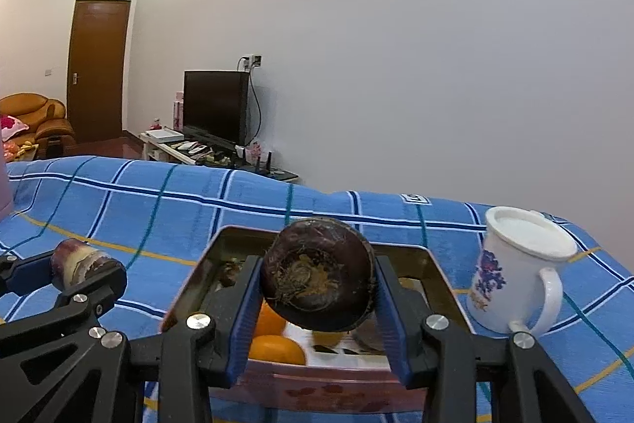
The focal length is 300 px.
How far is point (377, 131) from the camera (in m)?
1.34
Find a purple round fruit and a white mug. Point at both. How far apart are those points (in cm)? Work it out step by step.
Purple round fruit: pixel (318, 281), depth ≈ 10.0 cm
White mug: pixel (525, 250), depth ≈ 19.1 cm
Gap across the image ≈ 16.5 cm
Depth gap = 19.1 − 10.0 = 9.1 cm
Distance = √(gap across the image² + depth gap²) = √(16.5² + 9.1²) = 18.8 cm
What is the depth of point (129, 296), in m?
0.22
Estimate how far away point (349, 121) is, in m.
1.42
